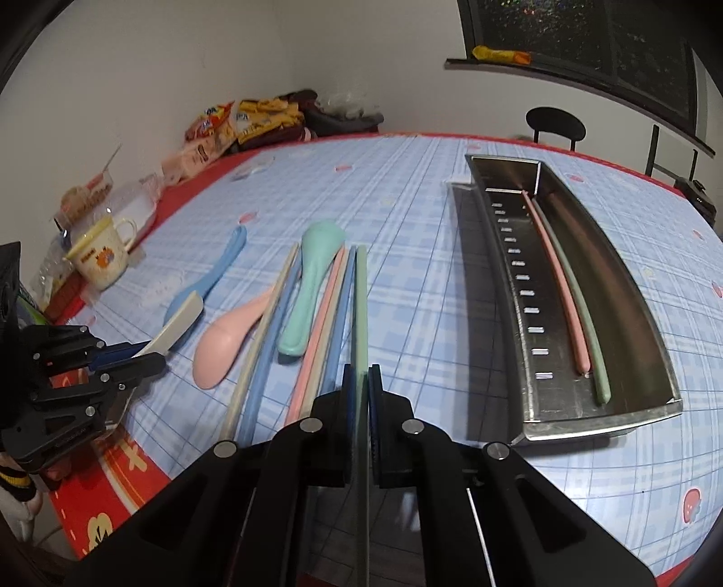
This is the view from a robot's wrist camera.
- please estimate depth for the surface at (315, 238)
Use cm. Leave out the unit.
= 22.0
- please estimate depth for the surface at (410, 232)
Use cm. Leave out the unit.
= 24.0
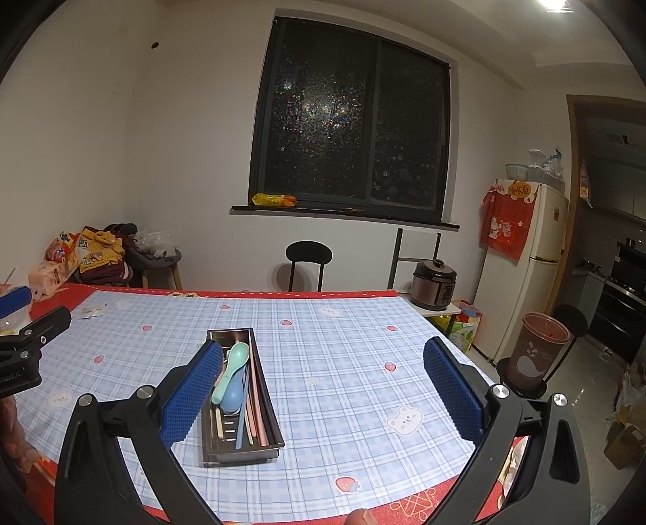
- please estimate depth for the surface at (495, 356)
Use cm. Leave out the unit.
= 146.7
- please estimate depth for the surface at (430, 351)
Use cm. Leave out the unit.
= 9.7
